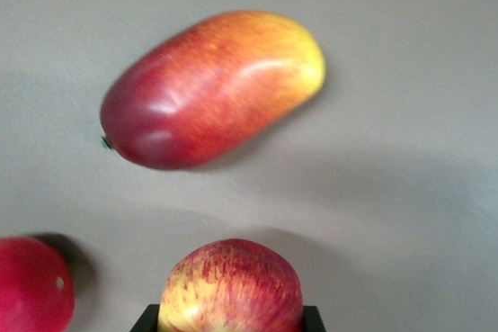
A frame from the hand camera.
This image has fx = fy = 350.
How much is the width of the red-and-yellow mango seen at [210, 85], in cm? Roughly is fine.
~6 cm
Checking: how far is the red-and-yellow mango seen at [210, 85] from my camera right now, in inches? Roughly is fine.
~6 in
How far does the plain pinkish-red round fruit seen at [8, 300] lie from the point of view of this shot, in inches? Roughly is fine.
~7 in
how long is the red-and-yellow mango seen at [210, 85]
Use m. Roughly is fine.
~0.12 m
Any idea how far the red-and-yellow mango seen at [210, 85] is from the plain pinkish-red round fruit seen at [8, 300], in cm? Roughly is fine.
~15 cm
